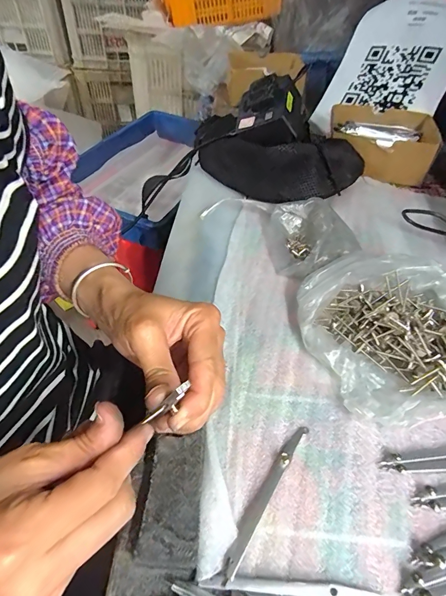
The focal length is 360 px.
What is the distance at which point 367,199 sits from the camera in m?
0.54

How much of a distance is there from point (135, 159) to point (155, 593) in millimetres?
970

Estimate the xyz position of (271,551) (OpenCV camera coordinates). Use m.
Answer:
(0.034, 0.176, 0.254)

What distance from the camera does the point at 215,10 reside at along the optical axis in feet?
3.58

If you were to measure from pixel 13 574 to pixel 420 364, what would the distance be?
0.33 m

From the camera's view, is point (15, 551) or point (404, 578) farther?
point (404, 578)

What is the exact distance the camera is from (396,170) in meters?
0.56

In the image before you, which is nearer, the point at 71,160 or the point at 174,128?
the point at 71,160

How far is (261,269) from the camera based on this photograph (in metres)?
0.44

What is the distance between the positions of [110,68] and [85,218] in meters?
1.67

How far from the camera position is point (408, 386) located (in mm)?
330

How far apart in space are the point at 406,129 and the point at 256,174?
282 mm

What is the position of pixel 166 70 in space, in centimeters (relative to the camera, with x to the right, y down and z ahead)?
(-18.1, -73.0, 117.1)

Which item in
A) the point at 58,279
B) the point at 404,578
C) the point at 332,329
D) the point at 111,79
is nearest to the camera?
the point at 404,578

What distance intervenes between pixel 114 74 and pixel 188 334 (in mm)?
1838

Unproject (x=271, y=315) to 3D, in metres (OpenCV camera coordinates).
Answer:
(0.051, 0.018, 0.390)

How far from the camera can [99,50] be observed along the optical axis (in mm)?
1607

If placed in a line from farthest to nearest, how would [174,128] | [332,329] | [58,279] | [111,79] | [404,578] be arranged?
[111,79], [174,128], [332,329], [58,279], [404,578]

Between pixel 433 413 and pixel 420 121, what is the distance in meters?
0.51

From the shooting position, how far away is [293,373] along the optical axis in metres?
0.35

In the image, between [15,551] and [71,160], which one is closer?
[15,551]

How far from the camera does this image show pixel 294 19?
3.821 feet

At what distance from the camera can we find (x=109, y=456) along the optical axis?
182 millimetres
